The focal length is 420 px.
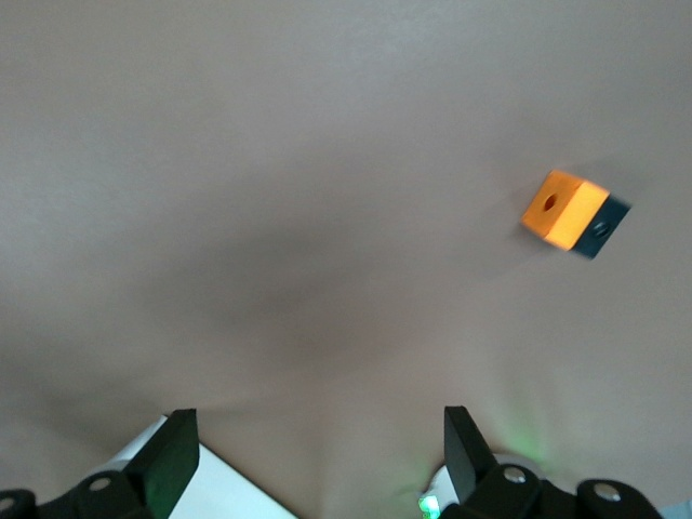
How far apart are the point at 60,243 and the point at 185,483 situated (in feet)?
1.702

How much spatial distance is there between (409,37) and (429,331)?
1.217ft

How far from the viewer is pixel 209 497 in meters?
0.594

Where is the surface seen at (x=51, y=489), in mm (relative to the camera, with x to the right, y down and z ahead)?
(-498, 382, 695)

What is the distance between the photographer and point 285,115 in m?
0.479

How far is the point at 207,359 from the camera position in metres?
0.602

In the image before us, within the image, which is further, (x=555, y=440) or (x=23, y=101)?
(x=555, y=440)

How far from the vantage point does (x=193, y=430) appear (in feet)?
0.474

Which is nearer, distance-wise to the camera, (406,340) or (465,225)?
(465,225)

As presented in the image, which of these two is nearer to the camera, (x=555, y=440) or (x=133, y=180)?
(x=133, y=180)

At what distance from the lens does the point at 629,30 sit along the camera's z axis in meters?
0.449

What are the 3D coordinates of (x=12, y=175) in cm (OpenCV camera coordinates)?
(-40.7, -10.4, 50.2)

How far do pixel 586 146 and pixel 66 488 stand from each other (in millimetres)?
937

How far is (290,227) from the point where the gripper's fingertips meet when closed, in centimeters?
38.5

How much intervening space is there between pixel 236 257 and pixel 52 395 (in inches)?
14.62

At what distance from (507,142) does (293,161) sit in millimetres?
254

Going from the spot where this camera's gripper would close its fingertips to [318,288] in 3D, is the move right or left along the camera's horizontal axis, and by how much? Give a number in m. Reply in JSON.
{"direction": "left", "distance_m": 0.030}

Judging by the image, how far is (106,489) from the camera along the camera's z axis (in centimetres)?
10.1

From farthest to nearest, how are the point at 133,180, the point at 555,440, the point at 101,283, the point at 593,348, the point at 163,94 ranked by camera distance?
the point at 555,440 → the point at 593,348 → the point at 101,283 → the point at 133,180 → the point at 163,94

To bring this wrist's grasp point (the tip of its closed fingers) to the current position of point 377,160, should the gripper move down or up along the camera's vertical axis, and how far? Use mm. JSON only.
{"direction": "up", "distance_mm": 180}

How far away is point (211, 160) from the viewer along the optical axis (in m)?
0.498

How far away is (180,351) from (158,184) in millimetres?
241

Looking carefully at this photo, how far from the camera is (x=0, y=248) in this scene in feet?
1.758

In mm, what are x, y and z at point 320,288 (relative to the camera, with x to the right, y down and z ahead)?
(-37, 36, 561)

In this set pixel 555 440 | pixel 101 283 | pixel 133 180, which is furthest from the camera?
pixel 555 440

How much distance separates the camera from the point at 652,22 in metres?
0.447

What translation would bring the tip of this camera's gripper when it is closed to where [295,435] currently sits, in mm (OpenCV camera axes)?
(-72, 214, 492)
